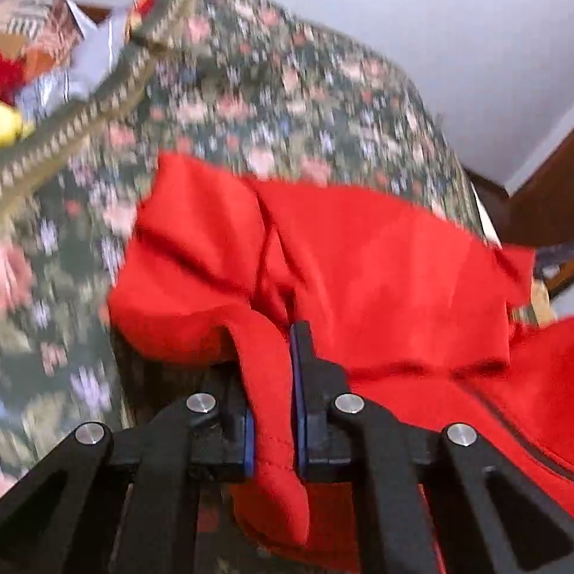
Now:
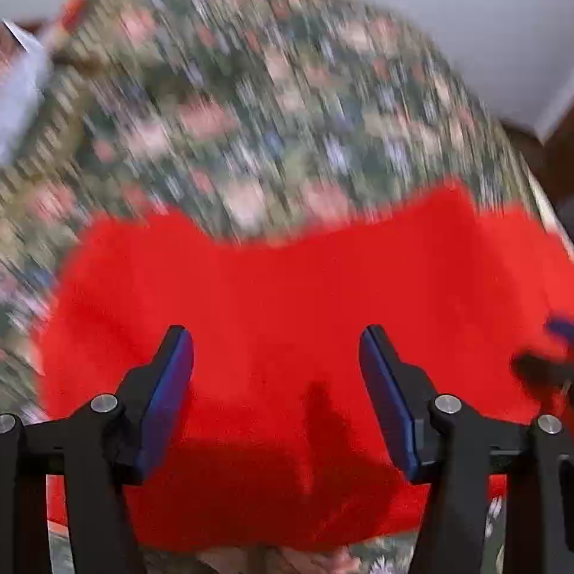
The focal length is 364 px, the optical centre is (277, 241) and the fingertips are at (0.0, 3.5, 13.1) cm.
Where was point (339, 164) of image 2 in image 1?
[328, 147]
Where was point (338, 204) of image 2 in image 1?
[324, 170]
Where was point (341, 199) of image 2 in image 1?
[326, 167]
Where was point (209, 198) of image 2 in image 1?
[236, 154]
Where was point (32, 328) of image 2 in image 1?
[104, 204]
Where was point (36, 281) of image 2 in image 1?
[107, 178]
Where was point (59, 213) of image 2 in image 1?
[122, 144]
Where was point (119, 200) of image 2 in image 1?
[172, 142]
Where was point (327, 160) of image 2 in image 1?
[320, 144]
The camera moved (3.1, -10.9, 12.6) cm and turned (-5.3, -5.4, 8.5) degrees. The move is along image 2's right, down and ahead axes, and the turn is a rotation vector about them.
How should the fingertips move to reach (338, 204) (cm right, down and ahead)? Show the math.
Match in image 1: (324, 170)
Lens distortion: small
Without the rotation = (324, 170) rotated by (5.3, 5.4, -8.5) degrees = (347, 124)
Disparity in y = 124 - 204 = -80 px
Pixels from centre = 124 - 241 = -117 px
Depth = (focal length · move down - pixels from centre · move ahead) / disparity = (364 · (-10.9) - (-117) · 12.6) / (-80) = (-3967.6 - (-1474.2)) / (-80) = -2493.4 / (-80) = 31.2 cm
Right of the camera = (x - centre x) · depth / focal length = (338 - 277) · 31.2 / 364 = 5.2 cm
Down from the camera = (y - centre y) · depth / focal length = (204 - 241) · 31.2 / 364 = -3.2 cm
Offset = (right, down, depth) - fingertips = (5.2, -3.2, 31.2) - (0.0, 3.5, 13.1) = (5.2, -6.7, 18.1) cm
Between the fingers? no
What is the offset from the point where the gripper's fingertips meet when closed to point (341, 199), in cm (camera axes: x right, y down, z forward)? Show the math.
Match in image 1: (326, 167)
Lens distortion: small
Without the rotation = (326, 167) rotated by (5.3, 5.4, -8.5) degrees = (348, 120)
Disparity in y = 120 - 199 = -79 px
Pixels from centre = 120 - 241 = -121 px
Depth = (focal length · move down - pixels from centre · move ahead) / disparity = (364 · (-10.9) - (-121) · 12.6) / (-79) = (-3967.6 - (-1524.6)) / (-79) = -2443 / (-79) = 30.9 cm
Right of the camera = (x - centre x) · depth / focal length = (341 - 277) · 30.9 / 364 = 5.4 cm
Down from the camera = (y - centre y) · depth / focal length = (199 - 241) · 30.9 / 364 = -3.6 cm
Offset = (right, down, depth) - fingertips = (5.4, -3.6, 30.9) - (0.0, 3.5, 13.1) = (5.4, -7.1, 17.8) cm
Between the fingers? no
